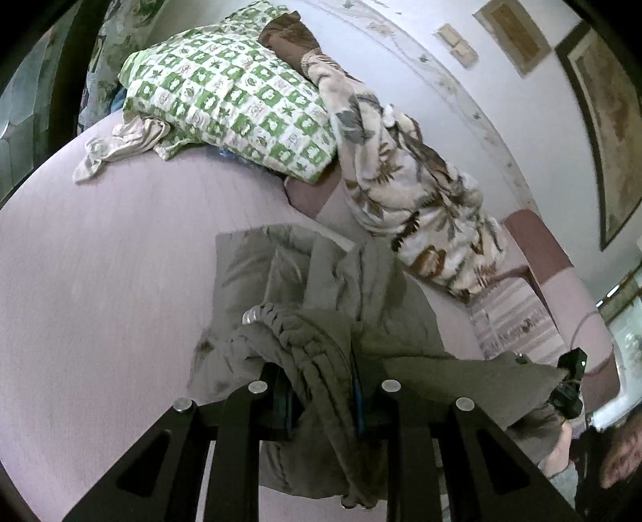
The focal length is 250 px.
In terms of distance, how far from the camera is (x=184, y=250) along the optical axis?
0.328 meters

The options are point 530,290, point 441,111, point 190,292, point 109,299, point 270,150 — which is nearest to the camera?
point 109,299

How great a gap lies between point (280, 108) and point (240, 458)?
0.486m

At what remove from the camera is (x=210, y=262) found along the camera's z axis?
0.347 meters

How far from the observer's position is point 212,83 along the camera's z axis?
32.5 cm

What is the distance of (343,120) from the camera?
1.424 ft

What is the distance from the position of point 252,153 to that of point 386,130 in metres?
0.386

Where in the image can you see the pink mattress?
(100,261)

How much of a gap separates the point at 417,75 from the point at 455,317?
862mm

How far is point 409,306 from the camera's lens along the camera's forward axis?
37.8cm

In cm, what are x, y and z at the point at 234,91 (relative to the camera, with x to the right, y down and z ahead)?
(-15.9, -34.2, 34.4)

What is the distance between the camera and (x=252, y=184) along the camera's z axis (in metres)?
0.505

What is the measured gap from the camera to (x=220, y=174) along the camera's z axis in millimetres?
457

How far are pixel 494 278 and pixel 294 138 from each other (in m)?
0.959

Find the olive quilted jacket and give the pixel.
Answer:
[332,289]

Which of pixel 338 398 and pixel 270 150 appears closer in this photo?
pixel 338 398

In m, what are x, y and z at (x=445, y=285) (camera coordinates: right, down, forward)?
(0.436, 0.034, 0.774)

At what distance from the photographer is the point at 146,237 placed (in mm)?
294

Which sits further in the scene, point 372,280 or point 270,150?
point 270,150
